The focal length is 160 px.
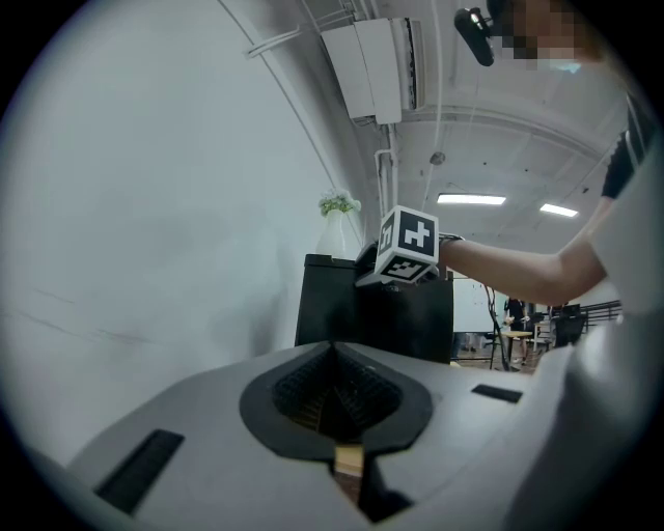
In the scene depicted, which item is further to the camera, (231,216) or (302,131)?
(302,131)

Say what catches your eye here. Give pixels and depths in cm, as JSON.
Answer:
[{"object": "fridge", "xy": [341, 310], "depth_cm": 34.2}]

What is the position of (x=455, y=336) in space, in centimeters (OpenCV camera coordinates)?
(236.5, 135.7, 239.2)

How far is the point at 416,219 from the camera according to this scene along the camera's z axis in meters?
0.18

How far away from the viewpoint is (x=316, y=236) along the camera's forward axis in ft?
3.42

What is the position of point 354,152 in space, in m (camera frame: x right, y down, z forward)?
(0.338, -1.738, 2.093)

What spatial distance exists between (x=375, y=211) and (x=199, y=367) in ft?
12.42

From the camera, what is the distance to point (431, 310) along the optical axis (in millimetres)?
352

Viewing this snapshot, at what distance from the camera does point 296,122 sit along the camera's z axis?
0.73 m

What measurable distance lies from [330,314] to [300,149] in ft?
3.12

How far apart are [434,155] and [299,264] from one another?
7.044 ft

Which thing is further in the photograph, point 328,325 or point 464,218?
point 464,218

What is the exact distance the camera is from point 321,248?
492 millimetres

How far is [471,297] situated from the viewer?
7.191ft

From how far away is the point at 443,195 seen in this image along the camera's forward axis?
2.13 metres

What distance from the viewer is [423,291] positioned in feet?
1.19

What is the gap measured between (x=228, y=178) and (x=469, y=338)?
13.155 ft
